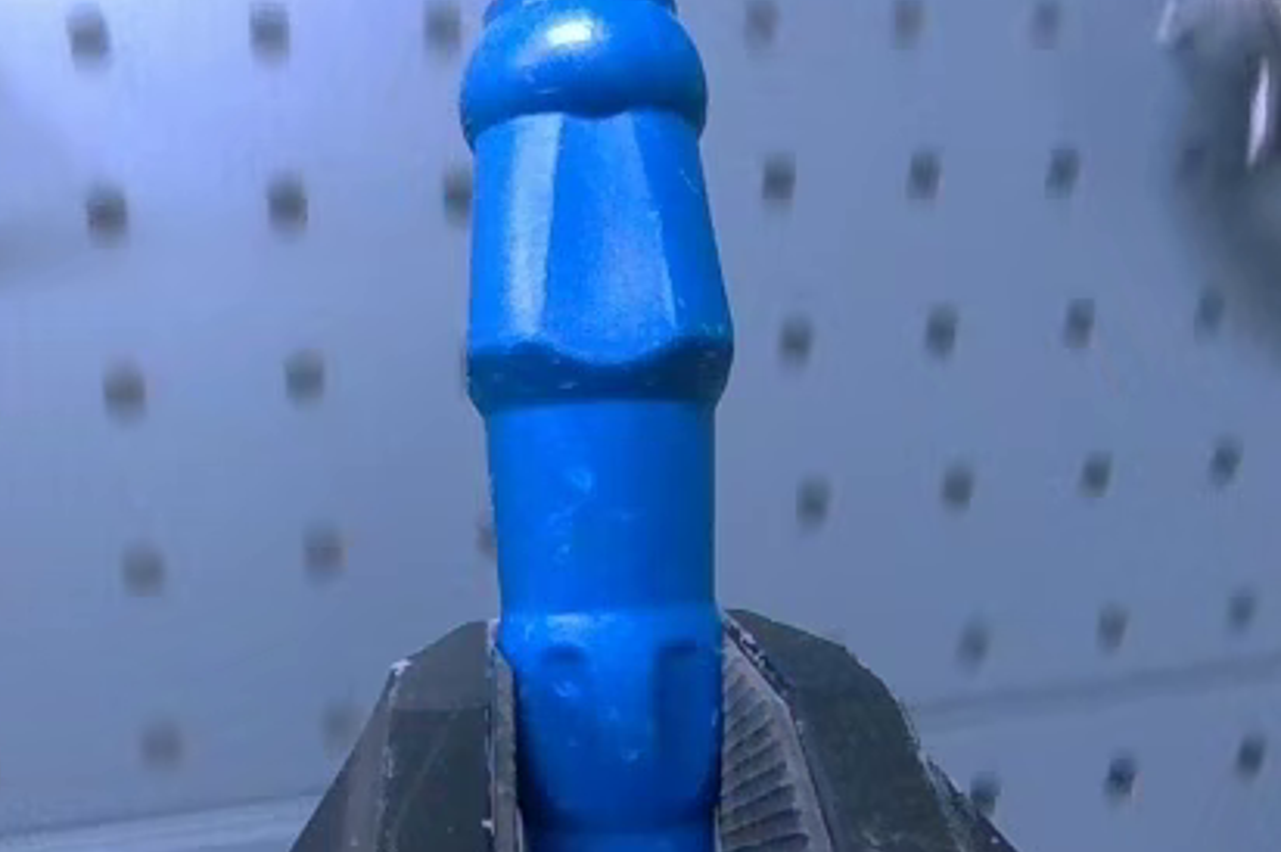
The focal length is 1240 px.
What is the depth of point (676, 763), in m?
0.09
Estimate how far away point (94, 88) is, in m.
0.18
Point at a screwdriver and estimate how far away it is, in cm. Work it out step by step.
Position in the image: (598, 296)
Edges: (500, 557), (714, 552)
Apparent size = √((714 - 500)² + (557 - 552)²) = 214 px
Real size ≈ 1.7 cm
Depth = focal length × real size / apparent size = 1240 × 1.7 / 214 = 9.9 cm
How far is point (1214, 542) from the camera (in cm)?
21.5
